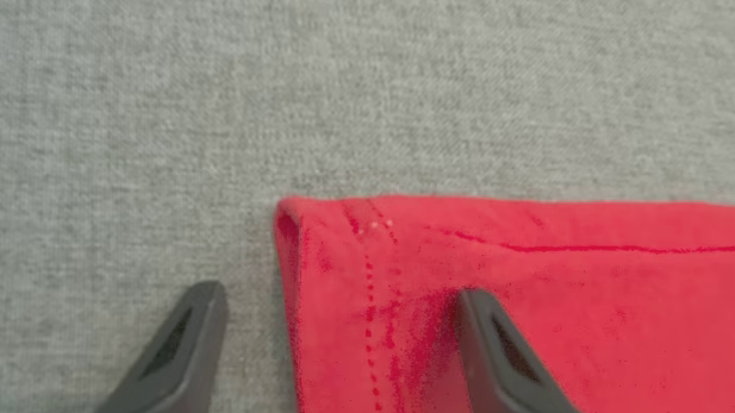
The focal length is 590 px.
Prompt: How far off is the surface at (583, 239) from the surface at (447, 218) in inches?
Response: 1.2 in

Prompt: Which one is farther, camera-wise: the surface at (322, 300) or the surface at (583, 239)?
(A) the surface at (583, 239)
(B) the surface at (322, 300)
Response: A

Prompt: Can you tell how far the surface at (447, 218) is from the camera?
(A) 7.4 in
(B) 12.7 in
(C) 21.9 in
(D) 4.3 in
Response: D

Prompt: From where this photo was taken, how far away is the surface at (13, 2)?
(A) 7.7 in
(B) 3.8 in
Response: B

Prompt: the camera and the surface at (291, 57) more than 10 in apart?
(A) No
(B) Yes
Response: A

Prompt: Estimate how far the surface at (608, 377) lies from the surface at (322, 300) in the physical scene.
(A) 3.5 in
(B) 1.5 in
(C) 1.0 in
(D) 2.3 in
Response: D

